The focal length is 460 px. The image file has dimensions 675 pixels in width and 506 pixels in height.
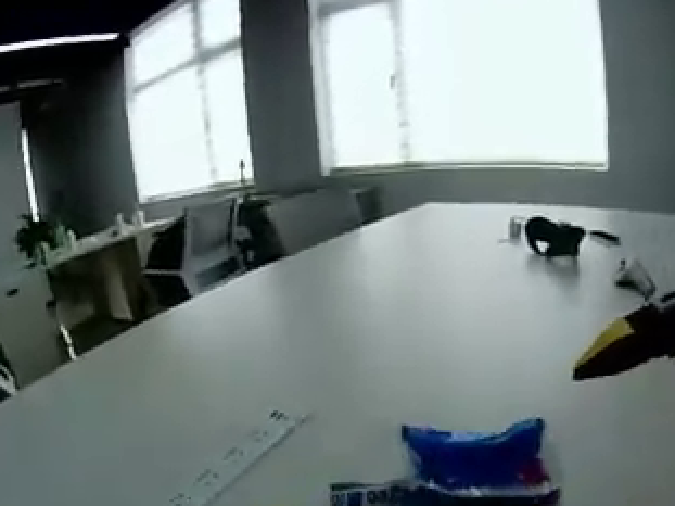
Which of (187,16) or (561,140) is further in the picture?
(187,16)

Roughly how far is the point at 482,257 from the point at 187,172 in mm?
3358

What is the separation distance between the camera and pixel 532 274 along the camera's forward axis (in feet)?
2.96

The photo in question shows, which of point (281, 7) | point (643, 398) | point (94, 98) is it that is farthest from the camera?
point (94, 98)

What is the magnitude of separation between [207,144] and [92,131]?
2073mm

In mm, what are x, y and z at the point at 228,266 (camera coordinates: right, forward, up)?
(-645, 2687, -62)

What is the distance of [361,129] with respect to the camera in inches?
110.80

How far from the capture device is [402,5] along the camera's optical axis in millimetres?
2430

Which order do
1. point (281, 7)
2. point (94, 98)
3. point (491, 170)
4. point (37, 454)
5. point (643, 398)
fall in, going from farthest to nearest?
1. point (94, 98)
2. point (281, 7)
3. point (491, 170)
4. point (37, 454)
5. point (643, 398)

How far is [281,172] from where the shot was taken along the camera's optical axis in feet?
10.60

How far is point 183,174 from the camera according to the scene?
3.93 metres

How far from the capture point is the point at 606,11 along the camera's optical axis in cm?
174.5

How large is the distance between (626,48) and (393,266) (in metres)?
1.72

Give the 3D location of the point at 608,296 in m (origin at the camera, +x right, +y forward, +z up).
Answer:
(0.493, 0.735, -0.065)

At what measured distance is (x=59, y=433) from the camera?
0.56m

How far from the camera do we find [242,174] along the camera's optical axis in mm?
3485

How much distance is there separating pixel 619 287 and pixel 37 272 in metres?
3.14

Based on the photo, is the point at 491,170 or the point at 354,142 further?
the point at 354,142

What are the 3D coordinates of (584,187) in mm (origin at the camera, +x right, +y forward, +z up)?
(1207, 2047, 369)

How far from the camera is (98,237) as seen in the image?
3.34m

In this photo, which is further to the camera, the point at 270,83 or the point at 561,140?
the point at 270,83

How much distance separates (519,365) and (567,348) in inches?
3.44

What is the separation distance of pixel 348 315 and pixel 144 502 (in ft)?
1.64
